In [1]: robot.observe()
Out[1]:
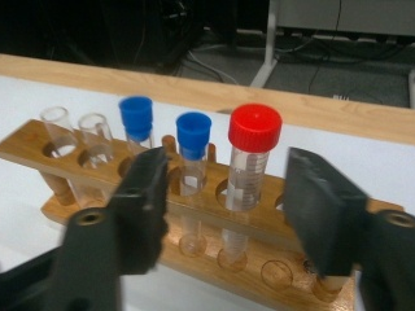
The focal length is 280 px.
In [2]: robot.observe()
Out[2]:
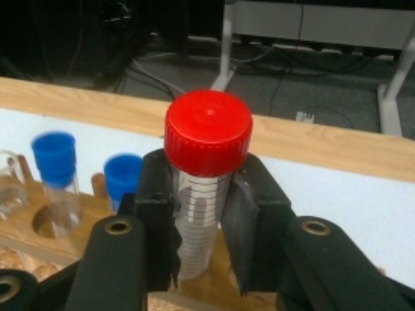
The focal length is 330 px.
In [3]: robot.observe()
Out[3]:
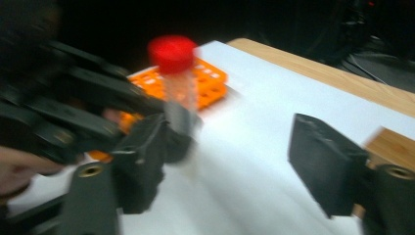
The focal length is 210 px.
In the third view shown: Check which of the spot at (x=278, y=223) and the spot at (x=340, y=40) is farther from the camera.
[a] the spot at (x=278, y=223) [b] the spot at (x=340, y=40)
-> b
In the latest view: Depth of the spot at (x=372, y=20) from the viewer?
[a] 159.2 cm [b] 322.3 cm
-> a
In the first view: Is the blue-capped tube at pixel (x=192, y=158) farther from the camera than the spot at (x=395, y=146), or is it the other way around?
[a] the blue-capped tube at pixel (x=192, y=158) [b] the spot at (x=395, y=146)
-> b
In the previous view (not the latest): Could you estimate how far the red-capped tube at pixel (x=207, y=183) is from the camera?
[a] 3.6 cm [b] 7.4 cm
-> b
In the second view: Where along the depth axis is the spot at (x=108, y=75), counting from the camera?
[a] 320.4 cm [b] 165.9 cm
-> b
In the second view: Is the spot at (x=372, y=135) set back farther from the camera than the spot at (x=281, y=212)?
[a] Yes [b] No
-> a
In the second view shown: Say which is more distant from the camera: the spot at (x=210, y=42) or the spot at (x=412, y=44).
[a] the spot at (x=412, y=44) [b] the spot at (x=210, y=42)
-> b
